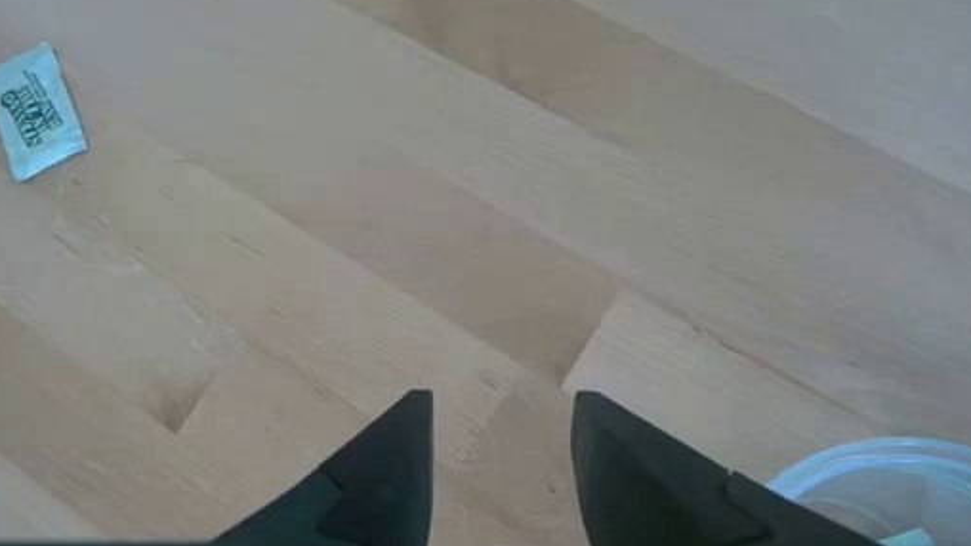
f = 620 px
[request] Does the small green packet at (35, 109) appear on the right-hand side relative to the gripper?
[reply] No.
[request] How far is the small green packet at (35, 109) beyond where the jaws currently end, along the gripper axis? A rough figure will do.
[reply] 20 centimetres.
